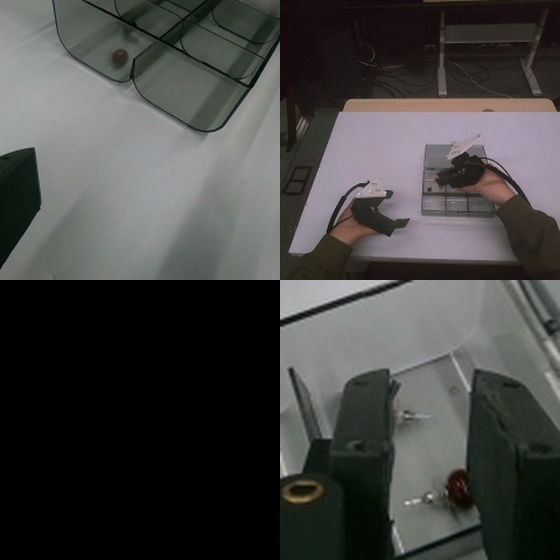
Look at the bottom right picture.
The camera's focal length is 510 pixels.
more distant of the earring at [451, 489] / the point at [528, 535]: earring at [451, 489]
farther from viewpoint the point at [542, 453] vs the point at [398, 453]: point at [398, 453]
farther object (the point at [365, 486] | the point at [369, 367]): point at [369, 367]
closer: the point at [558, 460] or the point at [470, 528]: point at [558, 460]
